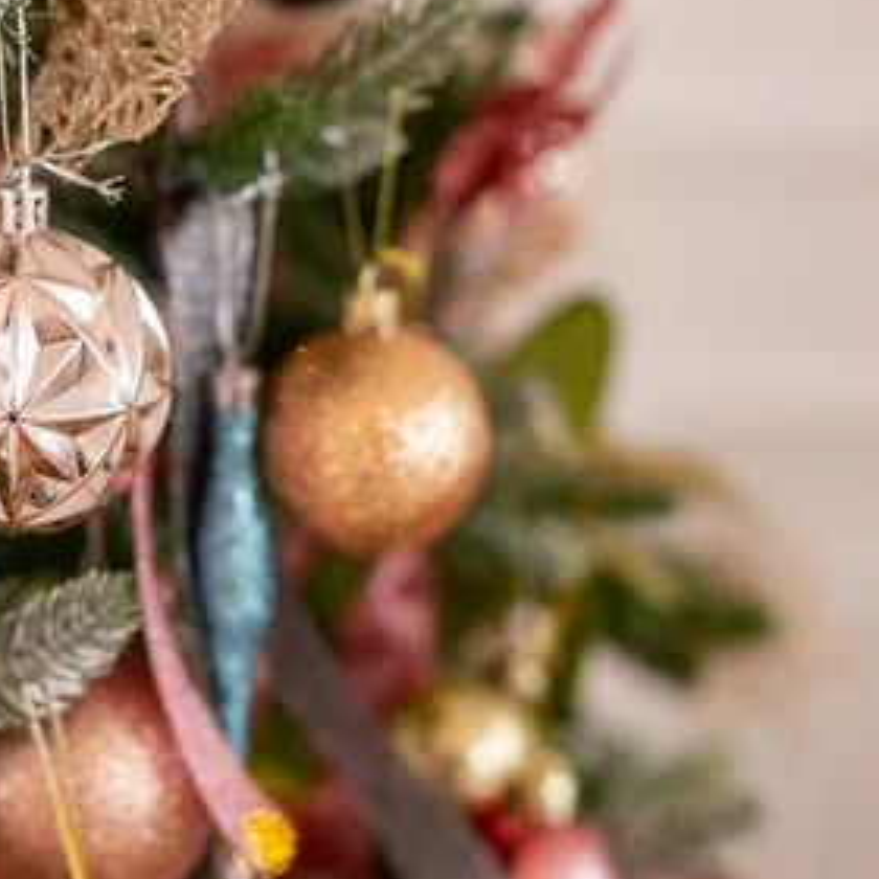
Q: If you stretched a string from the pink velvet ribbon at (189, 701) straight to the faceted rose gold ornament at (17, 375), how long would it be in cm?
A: 11.3
